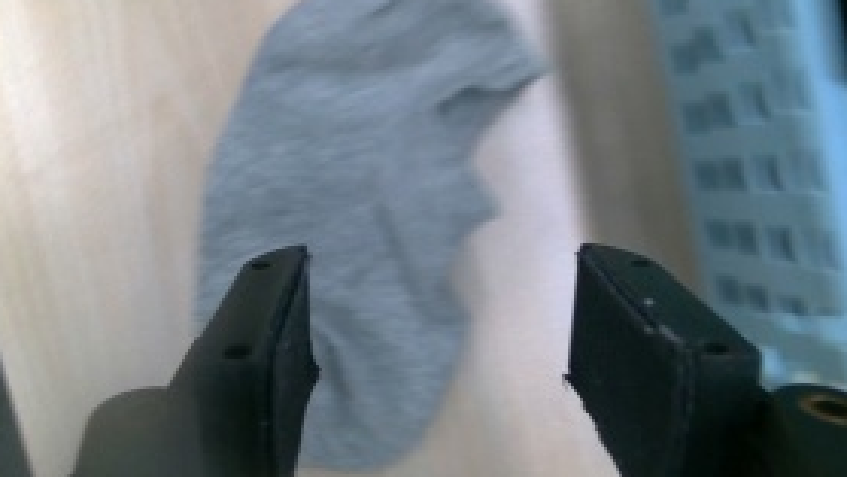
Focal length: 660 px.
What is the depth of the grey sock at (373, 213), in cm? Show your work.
Real size: about 7.6 cm
Edge pixels: (213, 168), (461, 239)
Size in the image = sqrt((461 - 213)^2 + (239 - 168)^2) = 258 px
Distance from the camera = focal length * real size / size in the image = 660 * 7.6 / 258 = 19.4 cm
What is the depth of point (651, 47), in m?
0.184
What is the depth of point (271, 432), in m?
0.074
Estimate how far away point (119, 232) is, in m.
0.198
